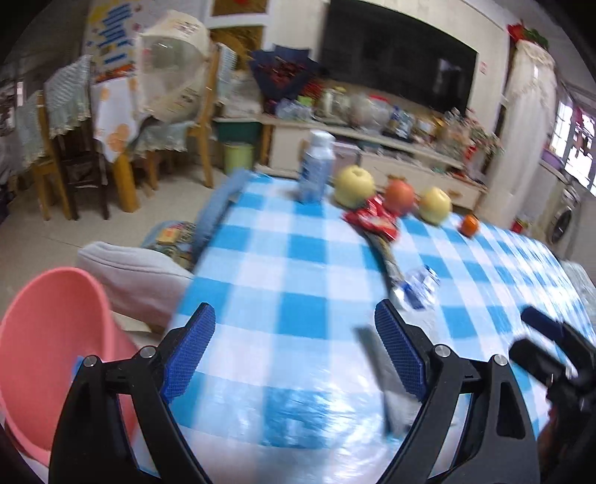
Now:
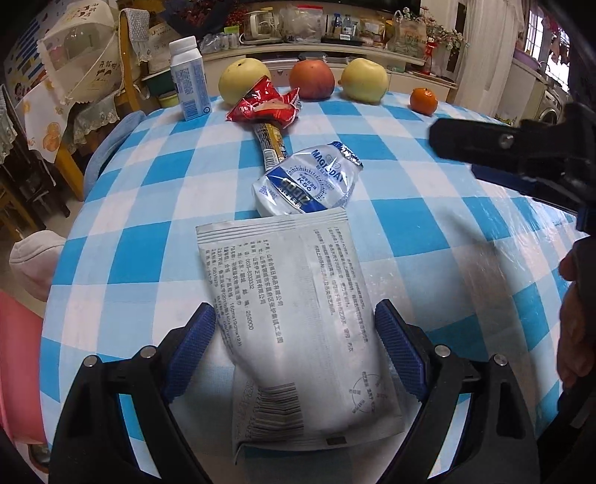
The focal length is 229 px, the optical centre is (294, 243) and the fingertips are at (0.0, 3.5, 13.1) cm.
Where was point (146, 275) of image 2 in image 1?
[315, 335]
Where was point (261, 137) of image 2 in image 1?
[379, 248]
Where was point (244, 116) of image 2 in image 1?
[361, 224]
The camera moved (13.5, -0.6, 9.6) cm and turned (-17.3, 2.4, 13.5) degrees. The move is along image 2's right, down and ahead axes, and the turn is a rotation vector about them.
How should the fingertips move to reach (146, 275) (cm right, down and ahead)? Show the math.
Match in image 1: (315, 335)
Lens distortion: too large to triangulate
Depth ≈ 14.3 cm
Right of the camera ≈ -11.0 cm
Down from the camera ≈ 2.4 cm
From the fingertips = (right, down, depth) − fingertips = (-11.0, 2.4, 14.3) − (0.0, 3.5, 13.1) = (-11.0, -1.1, 1.2) cm
Is that point where the fingertips would close? no
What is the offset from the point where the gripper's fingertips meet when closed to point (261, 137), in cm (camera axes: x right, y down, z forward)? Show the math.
Match in image 1: (379, 248)
Lens distortion: too large to triangulate
Depth ≈ 21.5 cm
Right of the camera ≈ -3.4 cm
Down from the camera ≈ -10.9 cm
From the fingertips = (right, down, depth) − fingertips = (-3.4, -10.9, 21.5) − (0.0, 3.5, 13.1) = (-3.4, -14.4, 8.4) cm
Is that point where the fingertips would close? no
